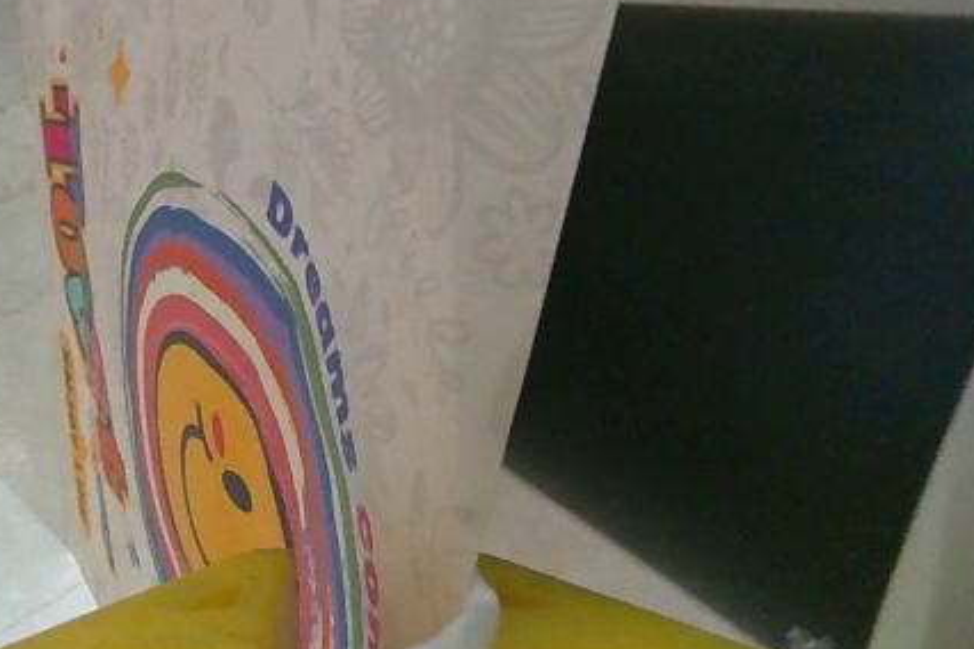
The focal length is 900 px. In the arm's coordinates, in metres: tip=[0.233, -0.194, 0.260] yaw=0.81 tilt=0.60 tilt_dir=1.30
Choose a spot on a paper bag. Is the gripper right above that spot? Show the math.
Paper bag: pixel (314, 60)
Going straight down, the gripper lands at: (362, 598)
Offset right in the picture ≈ 0.000 m
Offset up in the picture ≈ 0.055 m
Picture right, in the arm's axes = (cos(yaw), sin(yaw)) = (cos(0.81), sin(0.81)) = (0.689, 0.724)
Picture up, in the arm's axes = (-sin(yaw), cos(yaw)) = (-0.724, 0.689)
Move = offset right * picture right + offset up * picture up = 0.000 * (0.689, 0.724) + 0.055 * (-0.724, 0.689) = (-0.040, 0.038) m
New position = tip + move = (0.233, -0.194) + (-0.040, 0.038) = (0.193, -0.156) m
Length of the move = sqrt((-0.040)^2 + 0.038^2) = 0.055 m
Lined up (within 0.02 m)? 0.055 >= 0.02, so no
